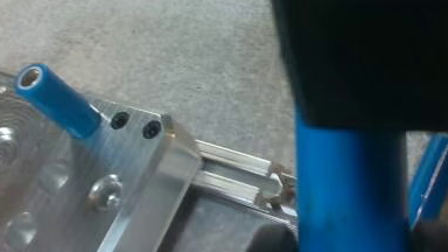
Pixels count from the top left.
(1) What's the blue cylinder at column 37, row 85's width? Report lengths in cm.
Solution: Roughly 1.8 centimeters
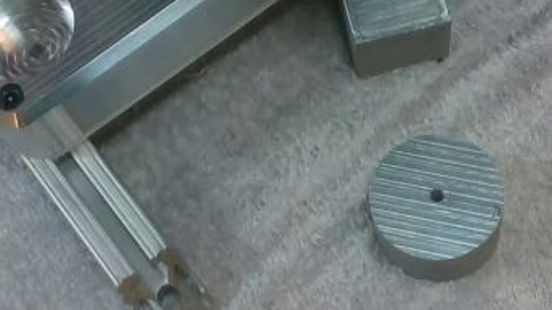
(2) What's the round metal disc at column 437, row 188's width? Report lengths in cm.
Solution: Roughly 4.8 centimeters
